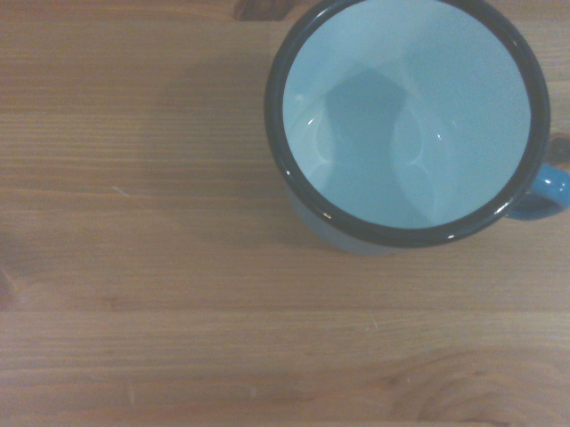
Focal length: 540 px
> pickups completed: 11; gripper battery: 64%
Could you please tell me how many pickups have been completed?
11 pickups
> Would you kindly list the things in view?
There is a blue mug with a dark rim on a wooden surface.
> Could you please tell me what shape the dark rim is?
Round, like a ring.
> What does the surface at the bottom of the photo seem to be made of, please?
It seems to be made of wood, with visible grain.
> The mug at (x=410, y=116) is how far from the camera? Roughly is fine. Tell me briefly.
The depth of the mug at (x=410, y=116) is 0.24 meters.
